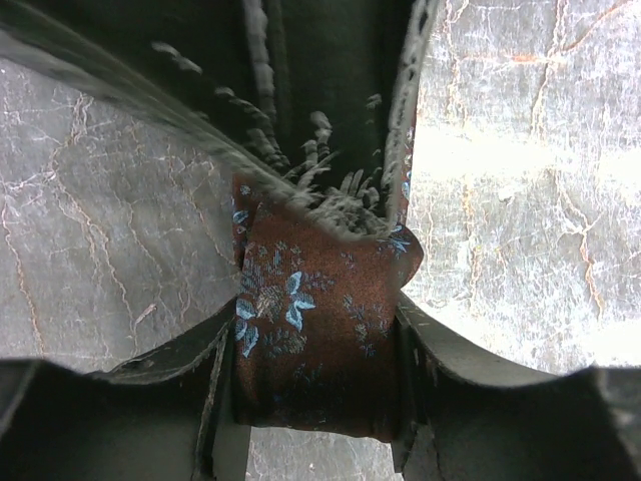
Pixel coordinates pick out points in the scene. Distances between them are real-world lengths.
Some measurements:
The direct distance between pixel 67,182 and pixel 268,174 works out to 11.4cm.
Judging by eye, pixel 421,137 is 15.3cm from the camera.
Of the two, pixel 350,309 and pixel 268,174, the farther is pixel 350,309.
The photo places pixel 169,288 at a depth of 15.3cm.
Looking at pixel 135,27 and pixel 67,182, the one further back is pixel 67,182.
